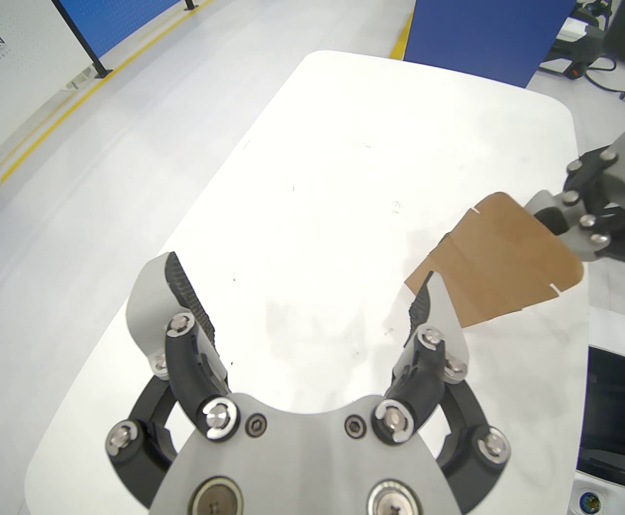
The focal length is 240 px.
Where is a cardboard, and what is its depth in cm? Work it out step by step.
Position in the image: (500, 262)
Edge pixels: (448, 233), (531, 304)
Apparent size = sqrt((531 - 448)^2 + (304 - 233)^2) = 109 px
Actual size ≈ 8.2 cm
Depth = focal length * actual size / apparent size = 240 * 8.2 / 109 = 18.1 cm
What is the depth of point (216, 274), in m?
0.334
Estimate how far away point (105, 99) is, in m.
1.765
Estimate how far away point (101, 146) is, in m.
1.536
